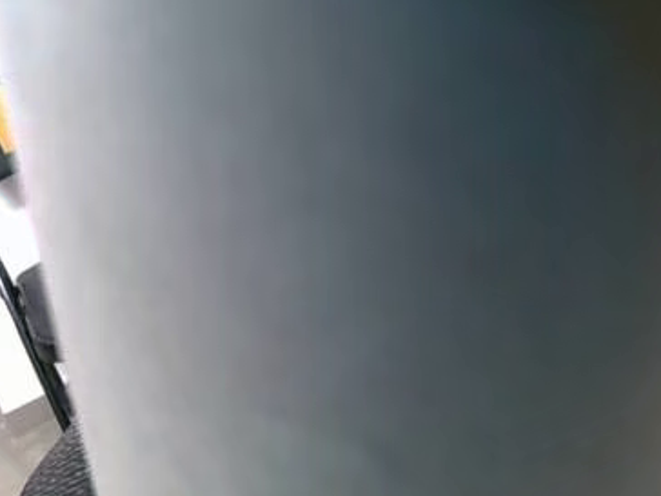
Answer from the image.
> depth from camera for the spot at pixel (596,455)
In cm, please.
5.6 cm
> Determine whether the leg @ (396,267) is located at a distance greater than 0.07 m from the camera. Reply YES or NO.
NO
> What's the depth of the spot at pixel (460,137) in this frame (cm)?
4.6 cm
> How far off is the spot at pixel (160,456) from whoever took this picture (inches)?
2.4 in
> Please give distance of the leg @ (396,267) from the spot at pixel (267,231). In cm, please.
0.9 cm
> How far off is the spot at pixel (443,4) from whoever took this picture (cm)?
4.3 cm
